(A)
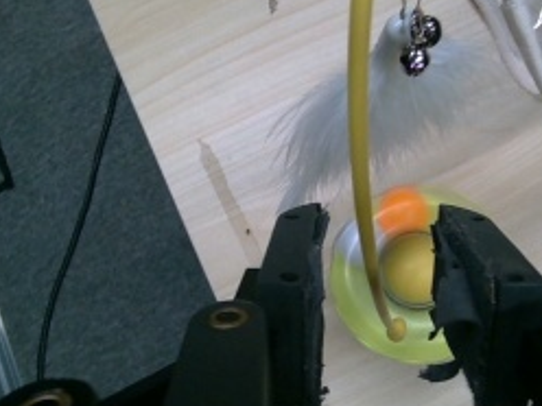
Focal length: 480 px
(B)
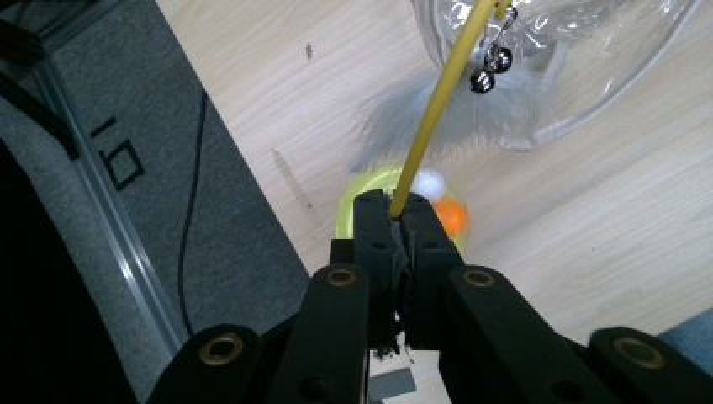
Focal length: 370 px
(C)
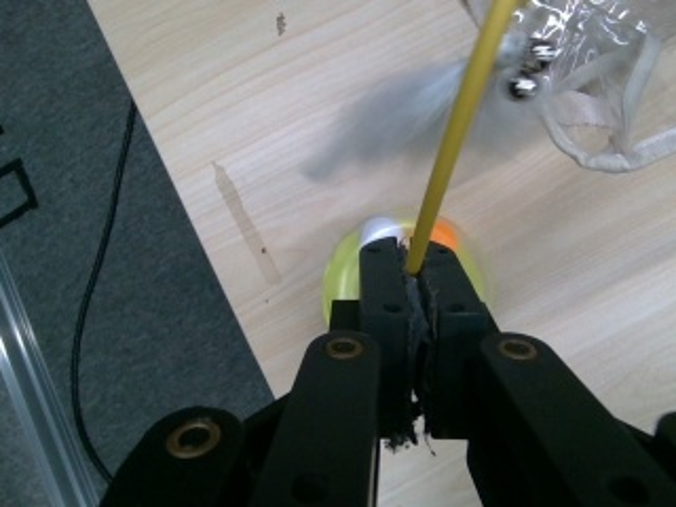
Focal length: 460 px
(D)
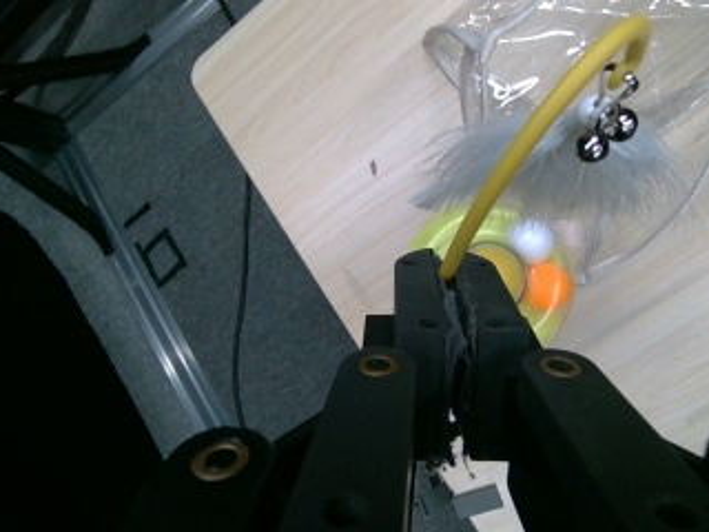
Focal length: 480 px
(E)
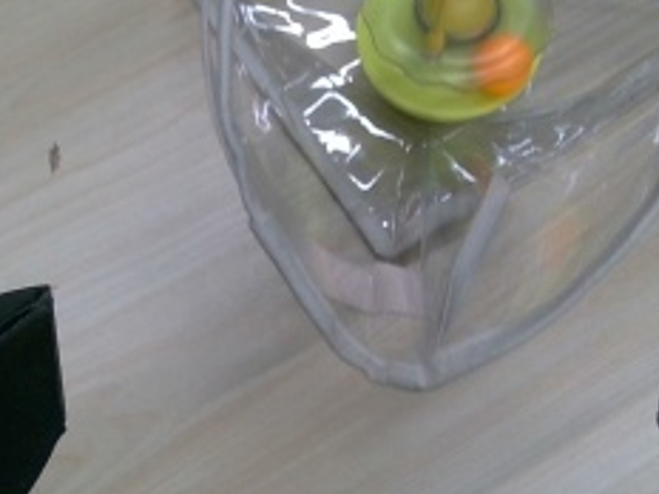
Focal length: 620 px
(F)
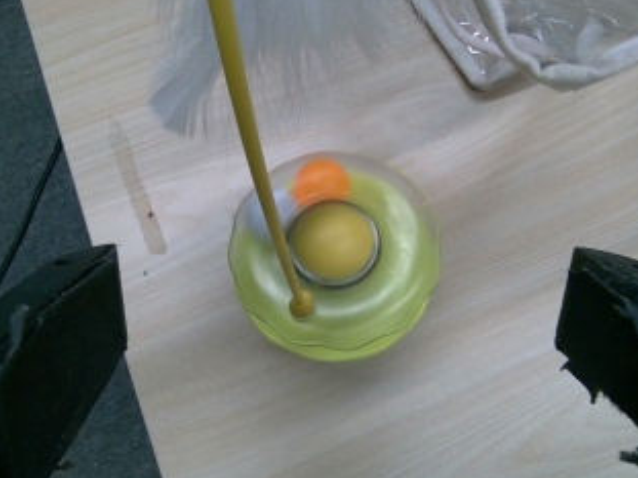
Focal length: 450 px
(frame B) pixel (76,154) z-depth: 111.5 centimetres
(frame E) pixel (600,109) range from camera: 33.0 centimetres
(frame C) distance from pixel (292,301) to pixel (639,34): 27.1 centimetres
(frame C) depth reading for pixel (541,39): 27.9 centimetres
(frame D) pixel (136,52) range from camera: 132.3 centimetres
